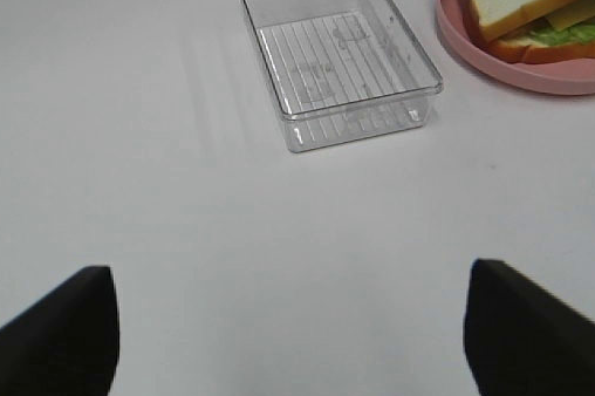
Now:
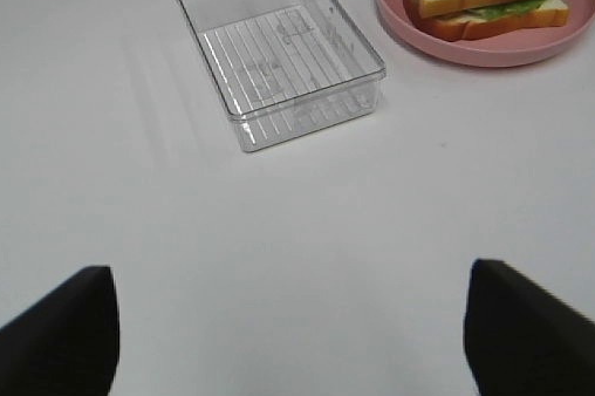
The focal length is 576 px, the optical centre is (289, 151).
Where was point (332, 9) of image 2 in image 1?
[392, 19]
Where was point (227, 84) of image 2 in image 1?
[280, 83]
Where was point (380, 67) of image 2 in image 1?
[436, 82]
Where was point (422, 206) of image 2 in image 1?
[465, 227]
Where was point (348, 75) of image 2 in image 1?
[401, 87]
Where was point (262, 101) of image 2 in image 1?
[313, 103]
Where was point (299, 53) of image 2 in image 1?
[353, 59]
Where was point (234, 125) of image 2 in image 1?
[284, 124]
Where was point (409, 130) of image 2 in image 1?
[458, 148]
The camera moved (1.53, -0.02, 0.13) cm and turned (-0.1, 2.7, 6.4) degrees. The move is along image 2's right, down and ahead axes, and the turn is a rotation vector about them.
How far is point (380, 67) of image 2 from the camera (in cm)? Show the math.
In image 1: (436, 82)
Lens distortion: small
Without the rotation = (436, 82) rotated by (0.1, -2.7, -6.4) degrees = (399, 67)
Shift in x = 399 − 380 = 19 px
Pixels from centre = 399 − 289 = 110 px
Depth = (focal length × move right − pixels from centre × move ahead) ÷ shift = (576 × 1.53 − 110 × 0.13) ÷ 19 = (881.28 − 14.3) ÷ 19 = 866.98 ÷ 19 = 45.6 cm
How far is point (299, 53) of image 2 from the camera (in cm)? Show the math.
In image 1: (353, 59)
Lens distortion: small
Without the rotation = (353, 59) rotated by (0.1, -2.7, -6.4) degrees = (315, 53)
Shift in x = 315 − 299 = 16 px
Pixels from centre = 315 − 289 = 26 px
Depth = (focal length × move right − pixels from centre × move ahead) ÷ shift = (576 × 1.53 − 26 × 0.13) ÷ 16 = (881.28 − 3.38) ÷ 16 = 877.9 ÷ 16 = 54.9 cm
